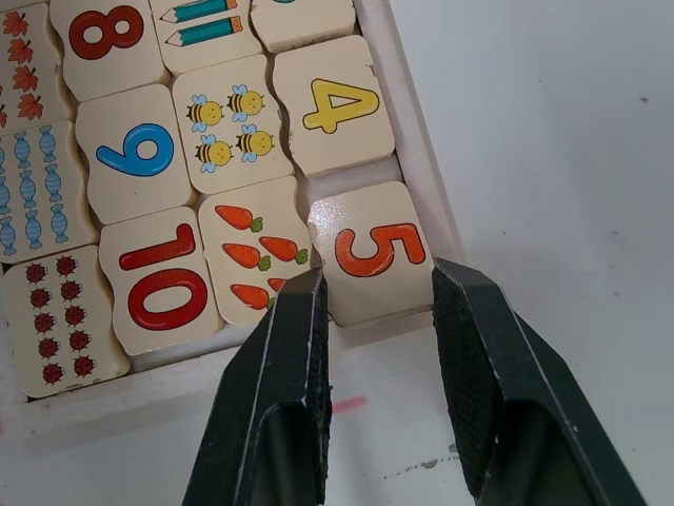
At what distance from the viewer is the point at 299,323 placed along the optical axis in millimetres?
74

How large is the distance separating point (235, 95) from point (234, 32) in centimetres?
1.8

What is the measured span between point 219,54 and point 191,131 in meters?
0.023

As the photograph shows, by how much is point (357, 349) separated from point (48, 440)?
88mm

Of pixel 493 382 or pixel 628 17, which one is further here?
pixel 628 17

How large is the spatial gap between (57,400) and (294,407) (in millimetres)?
88

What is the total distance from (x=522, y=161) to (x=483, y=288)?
0.172 ft

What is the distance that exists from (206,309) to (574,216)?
4.05 inches

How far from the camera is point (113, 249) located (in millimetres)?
111

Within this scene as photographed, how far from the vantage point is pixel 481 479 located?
0.069 m

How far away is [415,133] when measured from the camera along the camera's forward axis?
0.113 metres

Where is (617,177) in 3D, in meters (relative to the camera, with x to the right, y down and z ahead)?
(0.078, -0.021, 0.112)

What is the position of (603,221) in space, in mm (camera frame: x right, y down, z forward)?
(74, -8, 112)

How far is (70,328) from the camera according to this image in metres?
0.110

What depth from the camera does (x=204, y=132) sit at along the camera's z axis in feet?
0.368

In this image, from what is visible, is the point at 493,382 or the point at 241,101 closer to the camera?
the point at 493,382

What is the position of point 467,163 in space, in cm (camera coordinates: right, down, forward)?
(3.6, -2.4, 11.3)

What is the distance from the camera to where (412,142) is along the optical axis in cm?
11.2

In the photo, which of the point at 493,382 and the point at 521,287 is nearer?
the point at 493,382

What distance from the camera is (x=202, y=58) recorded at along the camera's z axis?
0.113m

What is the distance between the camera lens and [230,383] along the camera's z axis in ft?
0.211
